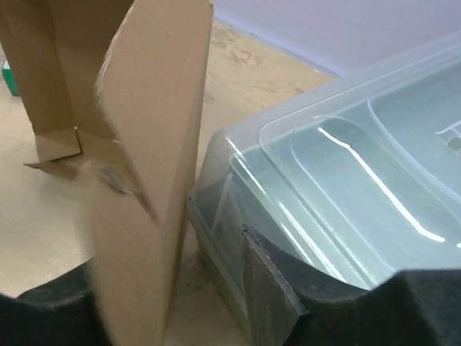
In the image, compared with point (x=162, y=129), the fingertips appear lower.
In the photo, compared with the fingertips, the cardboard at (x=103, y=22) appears higher.
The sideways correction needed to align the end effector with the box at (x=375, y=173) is 4.6 inches to the right.
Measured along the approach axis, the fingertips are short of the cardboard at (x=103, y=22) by 9.9 inches.
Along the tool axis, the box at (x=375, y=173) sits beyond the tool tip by 2.6 inches.
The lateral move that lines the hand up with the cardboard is 3.6 inches to the left.
